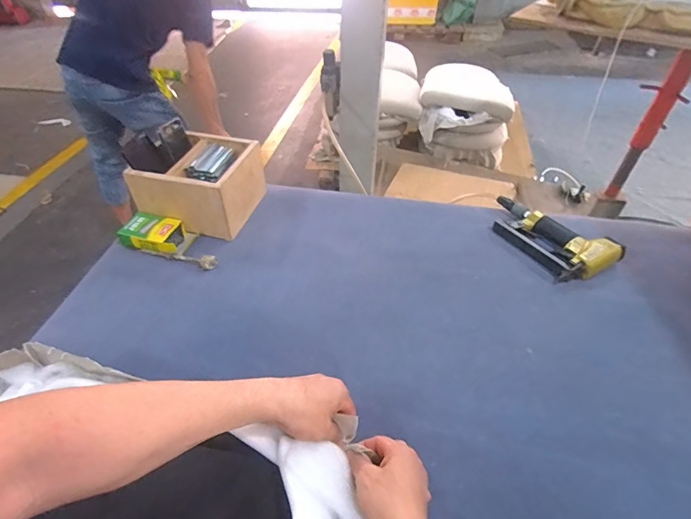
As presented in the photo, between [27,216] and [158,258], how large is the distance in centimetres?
198.3

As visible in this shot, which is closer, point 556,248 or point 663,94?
point 556,248

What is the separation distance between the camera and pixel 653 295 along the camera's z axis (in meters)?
0.75

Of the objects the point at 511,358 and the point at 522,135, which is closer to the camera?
the point at 511,358

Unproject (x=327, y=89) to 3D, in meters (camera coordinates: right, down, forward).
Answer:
(-0.061, -0.536, 1.276)

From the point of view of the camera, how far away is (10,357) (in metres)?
0.51

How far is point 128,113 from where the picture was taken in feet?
4.60

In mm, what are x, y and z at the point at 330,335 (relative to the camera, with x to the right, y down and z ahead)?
(-27, 125, 669)

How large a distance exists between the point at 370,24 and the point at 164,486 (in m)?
1.22

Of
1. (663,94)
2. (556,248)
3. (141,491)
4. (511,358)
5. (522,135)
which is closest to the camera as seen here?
(141,491)

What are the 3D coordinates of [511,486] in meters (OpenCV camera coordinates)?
(0.203, 0.279, 0.515)

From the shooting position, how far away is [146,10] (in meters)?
1.32

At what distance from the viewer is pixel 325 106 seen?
51.70 inches

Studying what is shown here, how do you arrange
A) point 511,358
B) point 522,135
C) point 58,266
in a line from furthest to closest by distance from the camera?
point 522,135 → point 58,266 → point 511,358

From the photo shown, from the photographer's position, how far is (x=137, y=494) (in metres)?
0.43

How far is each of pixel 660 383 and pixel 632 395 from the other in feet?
0.17

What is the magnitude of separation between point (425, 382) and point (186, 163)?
64.6cm

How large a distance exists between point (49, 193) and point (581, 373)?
266.3 cm

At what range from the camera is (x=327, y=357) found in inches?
24.95

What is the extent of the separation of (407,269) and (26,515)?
0.63 metres

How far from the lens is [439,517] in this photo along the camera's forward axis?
49.0 cm

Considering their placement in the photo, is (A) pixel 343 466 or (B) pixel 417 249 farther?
(B) pixel 417 249

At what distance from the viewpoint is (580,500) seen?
1.666 ft
